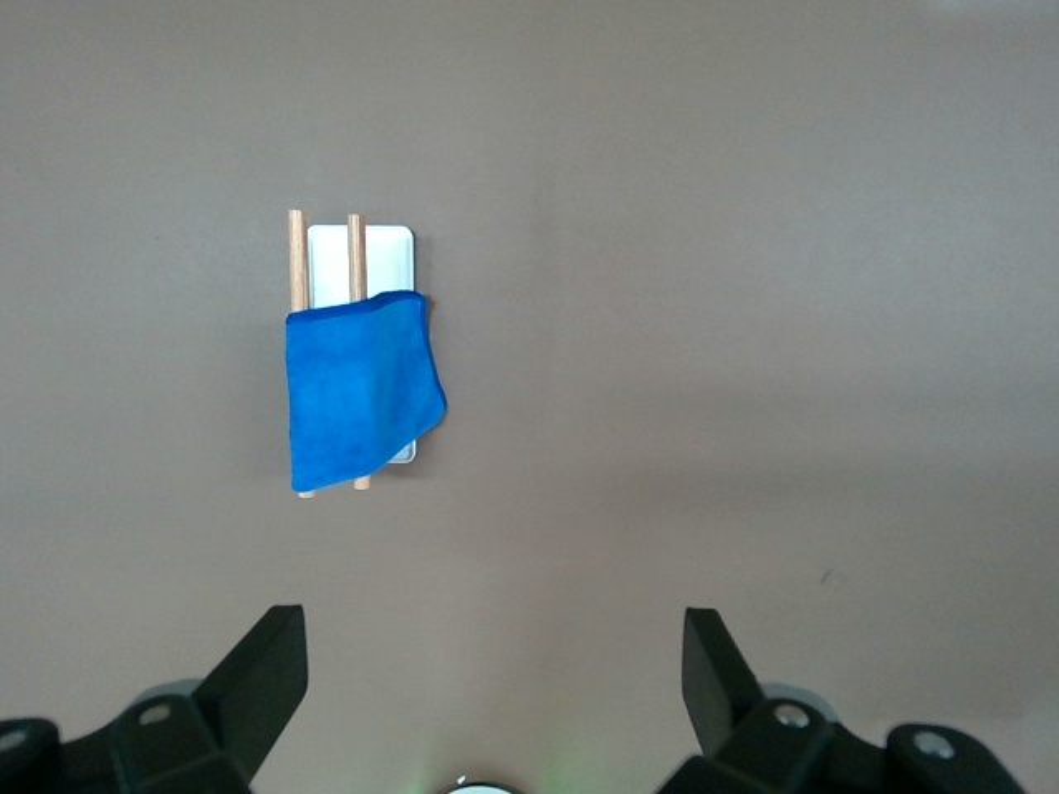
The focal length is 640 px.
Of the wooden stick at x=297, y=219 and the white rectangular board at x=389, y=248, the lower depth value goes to the wooden stick.
